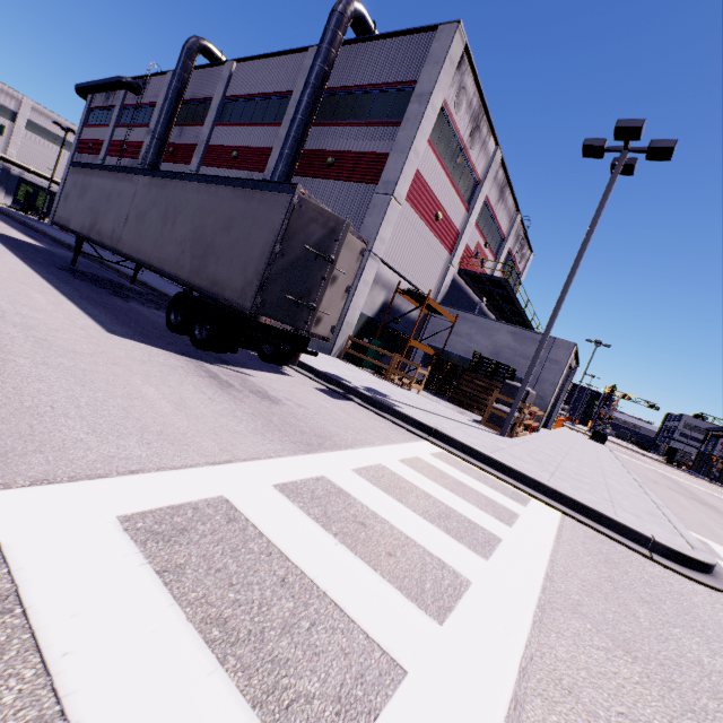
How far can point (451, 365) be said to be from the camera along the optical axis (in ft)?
65.0

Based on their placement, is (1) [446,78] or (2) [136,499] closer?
(2) [136,499]

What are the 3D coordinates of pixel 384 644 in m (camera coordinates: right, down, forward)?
(0.14, 1.73, 2.21)

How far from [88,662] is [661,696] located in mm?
3825

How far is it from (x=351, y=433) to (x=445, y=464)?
1.91 meters

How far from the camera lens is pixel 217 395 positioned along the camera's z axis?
5.58 m

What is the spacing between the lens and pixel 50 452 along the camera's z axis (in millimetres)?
2752

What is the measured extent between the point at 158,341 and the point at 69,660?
6.95m

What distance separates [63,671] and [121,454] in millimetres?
1884

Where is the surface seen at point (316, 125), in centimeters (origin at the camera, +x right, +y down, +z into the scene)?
(-233, -1229, 1886)

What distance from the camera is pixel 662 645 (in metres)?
3.45

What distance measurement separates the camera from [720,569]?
265 inches

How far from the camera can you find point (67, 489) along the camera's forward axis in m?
2.44

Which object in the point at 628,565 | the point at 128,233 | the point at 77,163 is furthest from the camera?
the point at 77,163

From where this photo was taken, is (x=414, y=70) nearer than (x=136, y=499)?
No

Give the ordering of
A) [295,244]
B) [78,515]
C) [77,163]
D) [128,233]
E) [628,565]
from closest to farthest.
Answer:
[78,515]
[628,565]
[295,244]
[128,233]
[77,163]

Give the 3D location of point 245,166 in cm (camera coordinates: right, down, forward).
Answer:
(-692, -1164, 2159)

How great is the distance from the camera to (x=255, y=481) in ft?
11.5

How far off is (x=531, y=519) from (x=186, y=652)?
5.34m

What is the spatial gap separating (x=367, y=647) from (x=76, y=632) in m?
1.49

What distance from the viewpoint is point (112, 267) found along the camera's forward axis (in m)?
18.5

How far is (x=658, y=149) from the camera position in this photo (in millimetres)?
10680

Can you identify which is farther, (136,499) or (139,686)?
(136,499)
